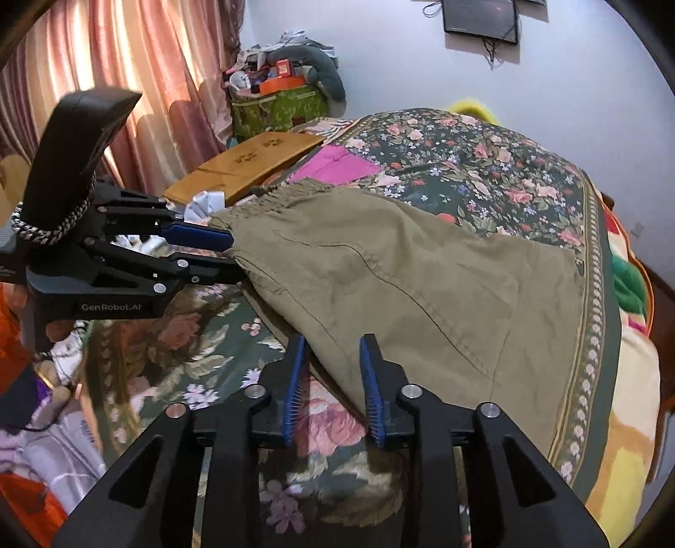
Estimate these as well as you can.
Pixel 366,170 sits 56.6 cm from the camera.
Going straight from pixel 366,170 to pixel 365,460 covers 58.1 cm.
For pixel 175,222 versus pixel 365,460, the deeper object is pixel 175,222.
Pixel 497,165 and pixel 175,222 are 67.6 cm apart.
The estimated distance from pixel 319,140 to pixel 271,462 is 91.3 cm.
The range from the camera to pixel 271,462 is 9.9 cm.
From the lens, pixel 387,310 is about 15.2 cm away.
